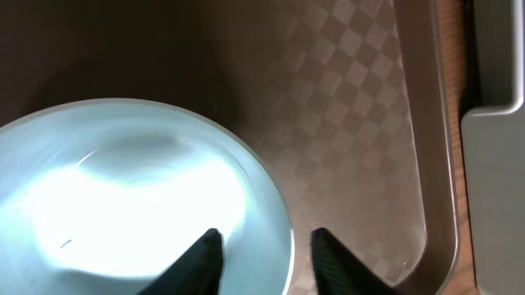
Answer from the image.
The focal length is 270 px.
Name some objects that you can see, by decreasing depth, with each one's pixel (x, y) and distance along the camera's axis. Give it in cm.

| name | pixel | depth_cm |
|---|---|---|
| gray metal tray | [492, 131] | 16.0 |
| gray metal tray | [343, 101] | 15.4 |
| light blue bowl | [99, 197] | 11.7 |

